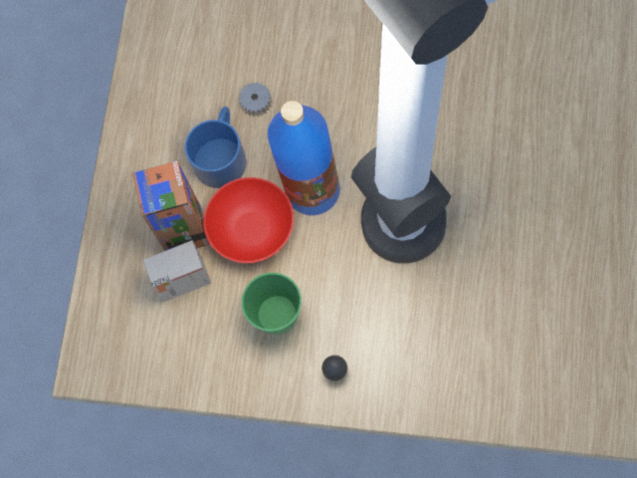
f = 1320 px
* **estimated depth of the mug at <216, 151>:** 2.2 m
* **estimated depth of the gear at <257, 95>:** 2.2 m
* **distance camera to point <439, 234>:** 2.0 m
